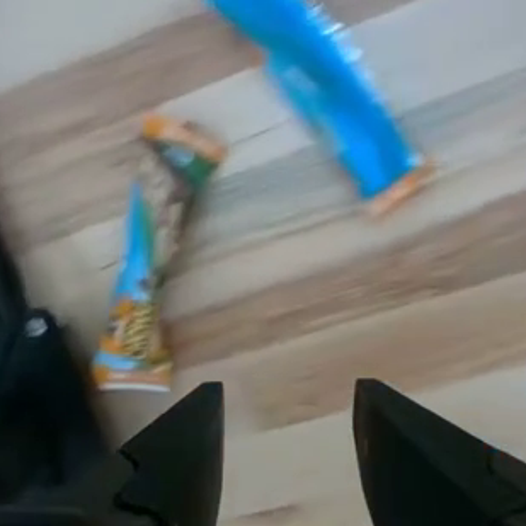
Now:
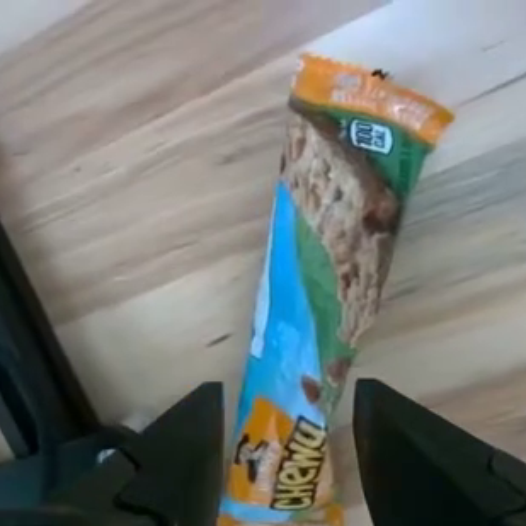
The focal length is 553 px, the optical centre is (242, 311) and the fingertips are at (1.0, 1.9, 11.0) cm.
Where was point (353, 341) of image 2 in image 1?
[165, 259]
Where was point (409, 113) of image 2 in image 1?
[203, 145]
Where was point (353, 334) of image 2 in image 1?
[165, 255]
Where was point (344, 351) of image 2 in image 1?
[161, 264]
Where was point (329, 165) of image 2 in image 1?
[157, 169]
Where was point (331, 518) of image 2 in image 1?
[164, 374]
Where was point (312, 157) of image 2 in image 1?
[149, 164]
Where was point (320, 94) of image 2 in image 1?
[156, 133]
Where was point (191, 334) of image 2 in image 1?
[92, 262]
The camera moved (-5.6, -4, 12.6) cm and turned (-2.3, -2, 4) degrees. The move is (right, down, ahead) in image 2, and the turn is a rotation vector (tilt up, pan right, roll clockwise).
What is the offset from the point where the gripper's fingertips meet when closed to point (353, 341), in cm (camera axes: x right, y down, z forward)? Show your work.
Match in image 1: (165, 259)
Lens distortion: small
Without the rotation = (165, 259) rotated by (2.3, 2, -4) degrees = (180, 242)
Parallax in x = 180 - 353 = -173 px
Pixels from centre = 180 - 242 = -62 px
Depth = (focal length * move right - pixels from centre * move ahead) / parallax = (553 * (-5.6) - (-62) * 12.6) / (-173) = (-3096.8 - (-781.2)) / (-173) = -2315.6 / (-173) = 13.4 cm
Right of the camera = (x - centre x) * depth / focal length = (353 - 242) * 13.4 / 553 = 2.7 cm
Down from the camera = (y - centre y) * depth / focal length = (341 - 311) * 13.4 / 553 = 0.7 cm
Offset = (right, down, depth) - fingertips = (2.7, 0.7, 13.4) - (1.0, 1.9, 11.0) = (1.7, -1.2, 2.4) cm
If I closed now, would that point be between the fingertips? no
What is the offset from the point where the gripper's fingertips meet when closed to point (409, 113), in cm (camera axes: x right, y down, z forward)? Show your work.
Match in image 1: (203, 145)
Lens distortion: small
Without the rotation = (203, 145) rotated by (2.3, 2, -4) degrees = (210, 123)
Parallax in x = 210 - 409 = -199 px
Pixels from centre = 210 - 242 = -32 px
Depth = (focal length * move right - pixels from centre * move ahead) / parallax = (553 * (-5.6) - (-32) * 12.6) / (-199) = (-3096.8 - (-403.2)) / (-199) = -2693.6 / (-199) = 13.5 cm
Right of the camera = (x - centre x) * depth / focal length = (409 - 242) * 13.5 / 553 = 4.1 cm
Down from the camera = (y - centre y) * depth / focal length = (113 - 311) * 13.5 / 553 = -4.8 cm
Offset = (right, down, depth) - fingertips = (4.1, -4.8, 13.5) - (1.0, 1.9, 11.0) = (3.1, -6.7, 2.5) cm
If I closed now, would that point be between the fingertips? no
